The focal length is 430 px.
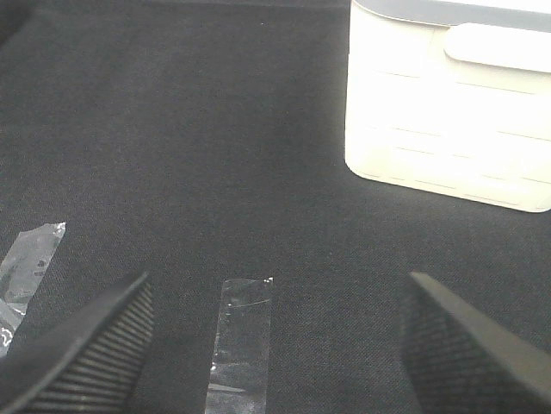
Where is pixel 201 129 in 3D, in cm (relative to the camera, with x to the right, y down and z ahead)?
(-9.0, -7.5, 51.6)

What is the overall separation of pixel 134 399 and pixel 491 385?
319mm

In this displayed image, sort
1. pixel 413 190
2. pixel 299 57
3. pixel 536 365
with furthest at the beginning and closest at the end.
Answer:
pixel 299 57 → pixel 413 190 → pixel 536 365

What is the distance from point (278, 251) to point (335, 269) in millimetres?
56

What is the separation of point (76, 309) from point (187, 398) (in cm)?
12.8

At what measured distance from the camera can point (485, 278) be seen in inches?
15.27

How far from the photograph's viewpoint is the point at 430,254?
40.4 centimetres

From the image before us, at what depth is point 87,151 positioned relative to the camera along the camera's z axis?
49.6cm

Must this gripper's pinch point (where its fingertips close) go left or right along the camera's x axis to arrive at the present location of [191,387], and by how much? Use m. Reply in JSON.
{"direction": "left", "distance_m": 0.065}

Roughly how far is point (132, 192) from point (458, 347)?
1.362 ft

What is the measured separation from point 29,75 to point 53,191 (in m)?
0.224

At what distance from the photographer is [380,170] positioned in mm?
444

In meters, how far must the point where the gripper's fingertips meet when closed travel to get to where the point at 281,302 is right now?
0.266

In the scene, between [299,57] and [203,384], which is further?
[299,57]

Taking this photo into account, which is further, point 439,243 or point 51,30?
point 51,30

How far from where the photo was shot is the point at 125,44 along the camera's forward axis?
629 mm

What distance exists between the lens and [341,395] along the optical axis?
1.084ft

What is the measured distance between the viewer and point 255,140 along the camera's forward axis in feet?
1.650

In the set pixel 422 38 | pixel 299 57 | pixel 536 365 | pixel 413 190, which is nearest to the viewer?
pixel 536 365

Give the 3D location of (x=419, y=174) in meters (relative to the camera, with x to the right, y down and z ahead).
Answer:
(0.144, -0.018, 0.432)

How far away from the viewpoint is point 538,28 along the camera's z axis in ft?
0.924

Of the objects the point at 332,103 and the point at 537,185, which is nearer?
the point at 537,185

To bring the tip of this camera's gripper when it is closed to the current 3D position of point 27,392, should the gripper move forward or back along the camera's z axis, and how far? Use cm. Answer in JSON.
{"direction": "back", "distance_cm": 5.7}

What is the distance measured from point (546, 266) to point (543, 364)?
37.7cm

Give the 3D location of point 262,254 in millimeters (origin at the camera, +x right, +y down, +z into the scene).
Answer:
(-13, 59, 407)

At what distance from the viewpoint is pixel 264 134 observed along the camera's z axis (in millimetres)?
509

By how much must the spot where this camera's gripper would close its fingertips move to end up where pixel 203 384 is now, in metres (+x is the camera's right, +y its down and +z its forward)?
(-0.056, 0.118, 0.217)
